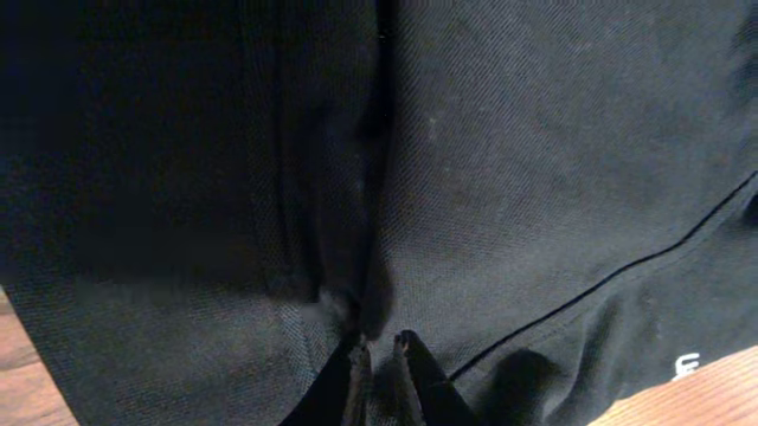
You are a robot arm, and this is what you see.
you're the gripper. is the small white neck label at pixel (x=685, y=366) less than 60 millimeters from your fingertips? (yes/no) No.
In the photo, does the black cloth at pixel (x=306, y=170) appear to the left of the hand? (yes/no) Yes.
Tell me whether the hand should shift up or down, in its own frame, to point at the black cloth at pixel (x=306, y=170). up
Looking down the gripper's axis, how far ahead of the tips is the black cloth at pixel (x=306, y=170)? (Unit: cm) 2.5
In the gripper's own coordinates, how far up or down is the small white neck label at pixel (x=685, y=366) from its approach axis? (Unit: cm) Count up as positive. -5.7
